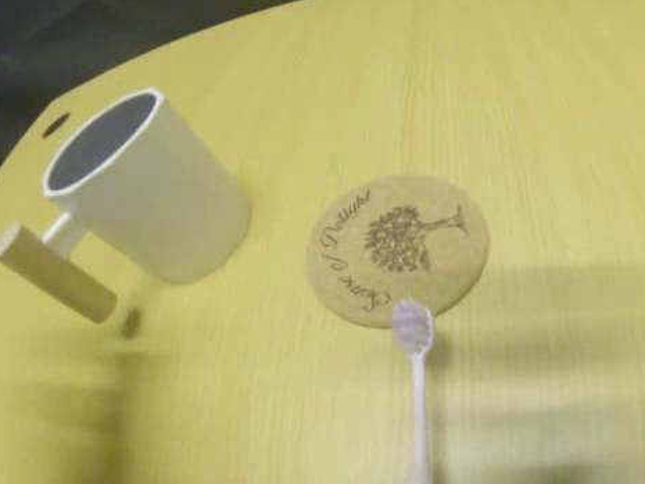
[INFO] nearest pick (pixel (443, 132), the cup at (144, 187)): The cup at (144, 187)
[INFO] the coaster at (397, 247) distance from viewpoint: 23.0 centimetres
[INFO] 3D distance between the cup at (144, 187) and the coaster at (397, 247): 12.9 centimetres
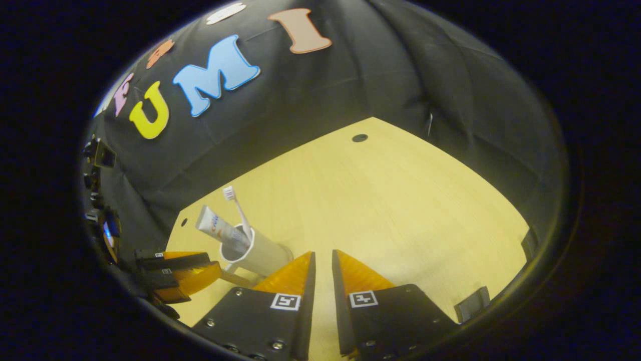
[INFO] nearest pick (pixel (261, 157), the cup at (261, 252)): The cup at (261, 252)
[INFO] pixel (235, 110) distance from viewpoint: 45.5 centimetres
[INFO] 3D distance between pixel (267, 95) and pixel (424, 89): 57.3 centimetres
